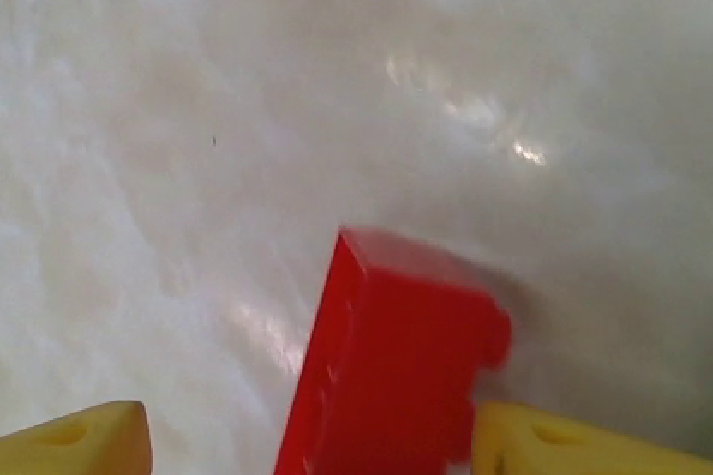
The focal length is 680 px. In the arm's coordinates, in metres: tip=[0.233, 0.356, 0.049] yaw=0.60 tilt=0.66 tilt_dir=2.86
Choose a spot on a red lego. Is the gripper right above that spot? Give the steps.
Red lego: at (384, 414)
Spot straight below the gripper: (316, 431)
Error right in the image ≈ 0.009 m
Error up in the image ≈ 0.002 m
Image right, in the arm's axes = (cos(yaw), sin(yaw)) = (cos(0.60), sin(0.60)) = (0.825, 0.565)
Image up, in the arm's axes = (-sin(yaw), cos(yaw)) = (-0.565, 0.825)
Move = error right × image right + error up × image up = 0.009 × (0.825, 0.565) + 0.002 × (-0.565, 0.825) = (0.006, 0.007) m
Target = tip + move = (0.233, 0.356) + (0.006, 0.007) = (0.239, 0.363) m
Length of the move = √(0.006² + 0.007²) = 0.009 m
Lined up (within 0.02 m)? 0.009 < 0.02, so yes
